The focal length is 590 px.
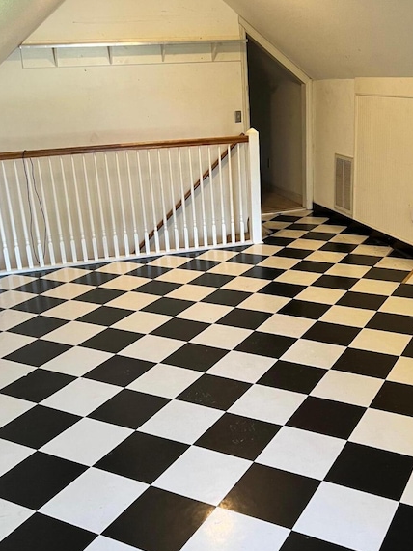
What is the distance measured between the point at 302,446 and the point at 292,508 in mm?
361

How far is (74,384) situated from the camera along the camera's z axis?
9.77 ft

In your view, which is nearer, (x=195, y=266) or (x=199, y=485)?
(x=199, y=485)

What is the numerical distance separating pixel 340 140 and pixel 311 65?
0.77 metres

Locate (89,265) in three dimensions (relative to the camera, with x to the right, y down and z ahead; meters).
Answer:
(-0.95, -0.08, 4.84)

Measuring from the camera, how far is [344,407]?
2.59 m

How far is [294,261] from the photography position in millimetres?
4641

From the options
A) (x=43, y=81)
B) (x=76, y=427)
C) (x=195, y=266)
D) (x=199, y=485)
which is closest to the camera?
(x=199, y=485)

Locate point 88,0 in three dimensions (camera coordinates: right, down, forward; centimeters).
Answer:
(-110, -257, 553)

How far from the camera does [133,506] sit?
210cm

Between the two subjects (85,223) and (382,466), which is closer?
(382,466)

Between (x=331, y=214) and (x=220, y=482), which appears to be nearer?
(x=220, y=482)

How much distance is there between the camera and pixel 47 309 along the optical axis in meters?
3.98

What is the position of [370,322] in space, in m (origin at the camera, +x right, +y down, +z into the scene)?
(0.97, 0.28, 3.43)

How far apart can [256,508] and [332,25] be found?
362 cm

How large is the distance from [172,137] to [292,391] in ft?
13.0

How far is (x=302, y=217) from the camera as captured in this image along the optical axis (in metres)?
6.03

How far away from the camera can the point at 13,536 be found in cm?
201

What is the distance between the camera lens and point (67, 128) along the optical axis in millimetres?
5846

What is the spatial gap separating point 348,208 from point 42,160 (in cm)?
294

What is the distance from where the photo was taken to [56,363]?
3.22 m

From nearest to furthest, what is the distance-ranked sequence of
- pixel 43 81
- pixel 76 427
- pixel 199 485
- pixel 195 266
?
pixel 199 485 < pixel 76 427 < pixel 195 266 < pixel 43 81

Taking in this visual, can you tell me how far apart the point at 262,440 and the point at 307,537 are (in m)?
0.55
